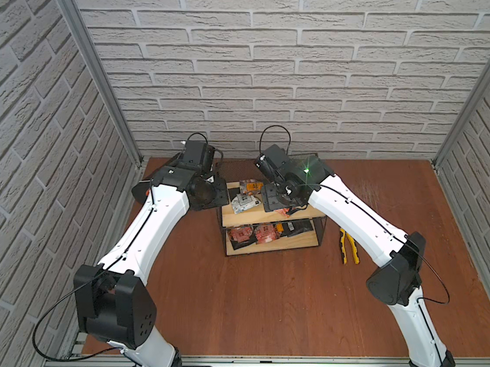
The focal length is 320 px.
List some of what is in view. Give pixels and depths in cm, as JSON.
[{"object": "black tea bag lower shelf", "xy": [291, 227], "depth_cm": 100.9}, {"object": "red tea bag lower shelf", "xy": [239, 234], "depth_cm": 99.3}]
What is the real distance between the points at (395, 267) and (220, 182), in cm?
43.8
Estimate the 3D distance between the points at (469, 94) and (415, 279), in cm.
76.2
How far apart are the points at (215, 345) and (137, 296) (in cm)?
45.7
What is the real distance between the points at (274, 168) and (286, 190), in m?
0.072
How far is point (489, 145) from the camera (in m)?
0.984
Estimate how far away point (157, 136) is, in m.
1.170
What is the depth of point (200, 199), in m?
0.690
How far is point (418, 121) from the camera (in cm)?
113.5
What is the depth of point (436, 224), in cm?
105.4
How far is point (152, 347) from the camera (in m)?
0.569
